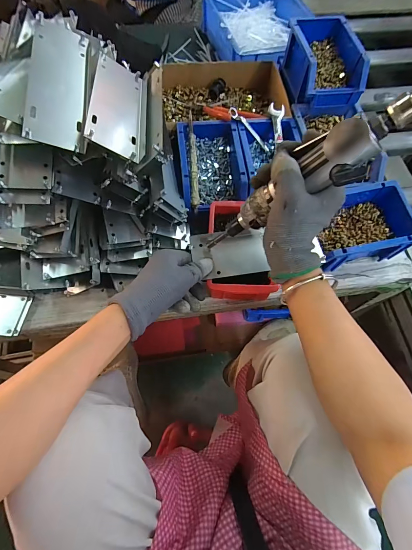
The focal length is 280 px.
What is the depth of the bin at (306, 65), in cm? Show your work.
Edges: (325, 16), (325, 113)
Physical span: about 17.2 cm
Span in pixels = 113 - 16 = 97 px
Distance = focal length * physical span / span in pixels = 280 * 17.2 / 97 = 49.6 cm
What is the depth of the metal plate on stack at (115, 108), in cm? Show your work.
Edges: (100, 52), (138, 162)
Physical span: about 14.7 cm
Span in pixels = sqrt((138 - 100)^2 + (162 - 52)^2) = 116 px
Distance = focal length * physical span / span in pixels = 280 * 14.7 / 116 = 35.5 cm
